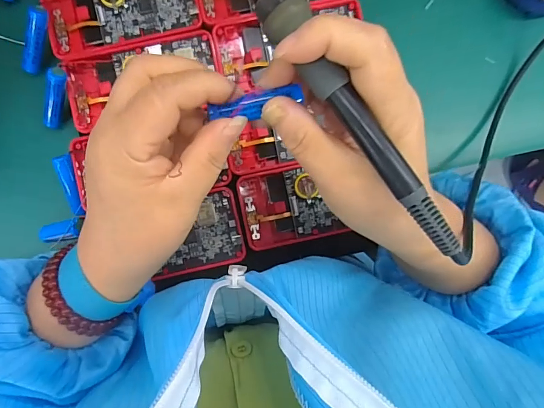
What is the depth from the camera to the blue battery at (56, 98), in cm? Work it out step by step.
Edges: (57, 66), (53, 129)
True span parallel to the image plane ≈ 5.1 cm
Span in pixels = √((57 - 53)² + (129 - 66)²) = 63 px
Focal length ≈ 380 px
Depth = focal length · true span / span in pixels = 380 · 5.1 / 63 = 30.8 cm
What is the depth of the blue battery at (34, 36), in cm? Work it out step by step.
Edges: (40, 6), (31, 74)
True span parallel to the image plane ≈ 5.6 cm
Span in pixels = √((40 - 31)² + (74 - 6)²) = 69 px
Depth = focal length · true span / span in pixels = 380 · 5.6 / 69 = 30.8 cm
